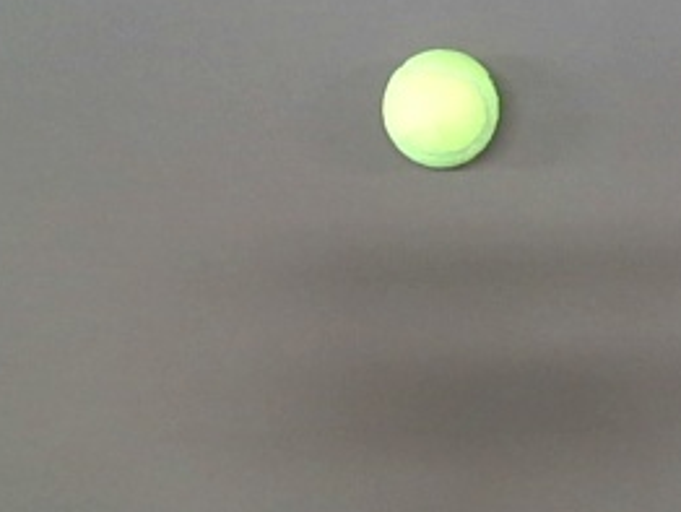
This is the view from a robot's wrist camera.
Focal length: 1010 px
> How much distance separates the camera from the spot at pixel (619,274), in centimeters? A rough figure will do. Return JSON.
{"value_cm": 60}
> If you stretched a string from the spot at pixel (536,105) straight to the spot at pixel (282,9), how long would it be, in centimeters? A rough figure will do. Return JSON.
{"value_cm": 16}
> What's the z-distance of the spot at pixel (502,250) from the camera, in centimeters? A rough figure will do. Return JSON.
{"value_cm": 61}
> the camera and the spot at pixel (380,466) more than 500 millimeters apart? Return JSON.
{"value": true}
